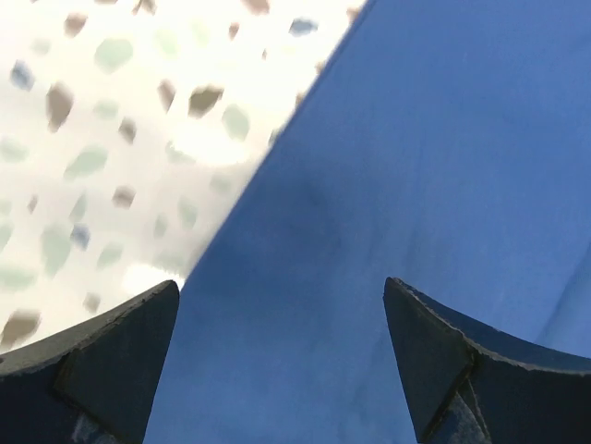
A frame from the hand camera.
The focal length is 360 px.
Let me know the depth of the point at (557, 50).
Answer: Approx. 8.0 in
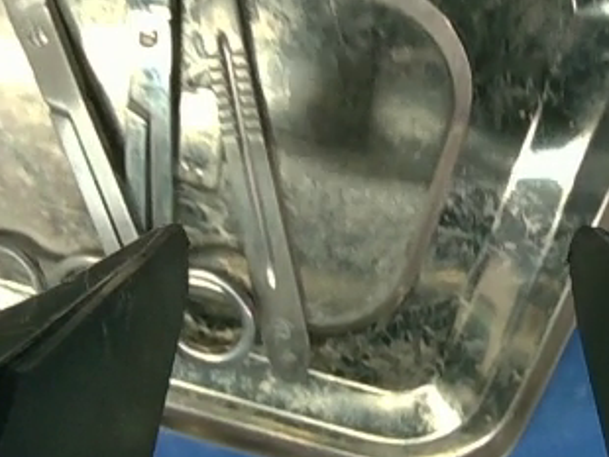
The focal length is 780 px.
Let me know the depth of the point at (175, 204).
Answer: Approx. 7.4 in
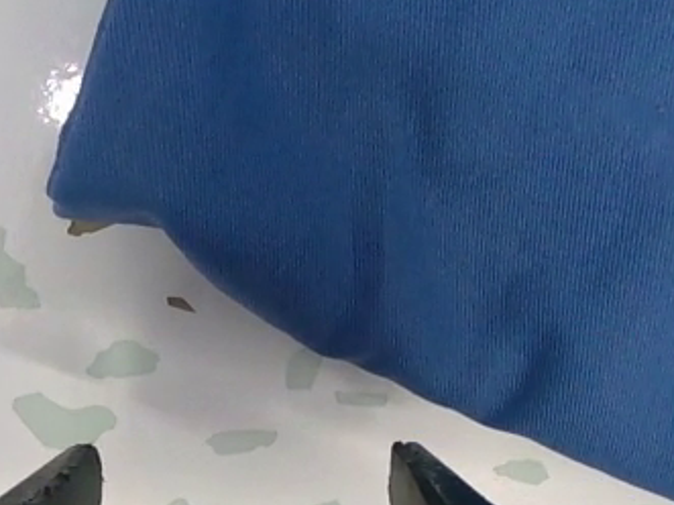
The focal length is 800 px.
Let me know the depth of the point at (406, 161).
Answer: Approx. 5.5 in
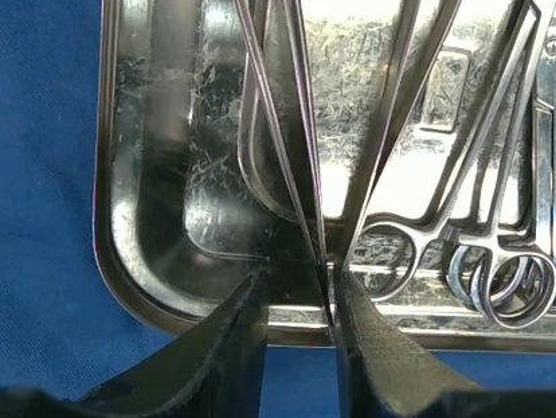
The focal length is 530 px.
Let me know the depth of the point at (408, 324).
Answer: Approx. 6.8 in
